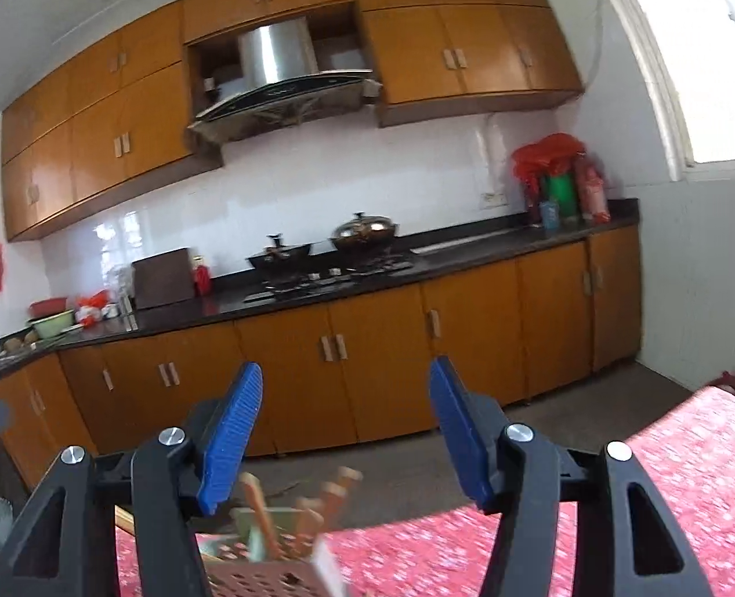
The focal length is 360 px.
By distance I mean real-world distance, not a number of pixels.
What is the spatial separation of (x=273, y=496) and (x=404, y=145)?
1877 mm

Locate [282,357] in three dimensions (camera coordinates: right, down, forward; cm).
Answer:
(-35.1, 24.7, 144.8)

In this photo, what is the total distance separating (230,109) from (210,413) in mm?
1636

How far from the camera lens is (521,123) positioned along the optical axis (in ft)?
6.075

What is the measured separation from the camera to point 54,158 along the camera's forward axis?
1.388m

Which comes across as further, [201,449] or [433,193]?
[433,193]

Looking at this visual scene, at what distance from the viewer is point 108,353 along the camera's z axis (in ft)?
4.644

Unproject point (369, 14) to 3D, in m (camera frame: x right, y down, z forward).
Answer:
(0.035, -1.381, 1.346)

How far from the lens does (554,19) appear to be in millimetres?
1361

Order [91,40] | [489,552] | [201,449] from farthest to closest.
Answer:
[91,40] > [489,552] > [201,449]

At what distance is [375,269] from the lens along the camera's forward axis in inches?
62.44

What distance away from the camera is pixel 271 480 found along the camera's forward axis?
4.714ft

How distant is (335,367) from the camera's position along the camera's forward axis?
1.469 metres

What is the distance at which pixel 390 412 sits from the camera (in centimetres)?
153.0

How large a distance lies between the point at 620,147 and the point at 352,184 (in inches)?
58.44

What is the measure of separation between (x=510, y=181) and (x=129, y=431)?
8.458 ft

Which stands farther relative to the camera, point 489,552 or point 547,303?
point 547,303
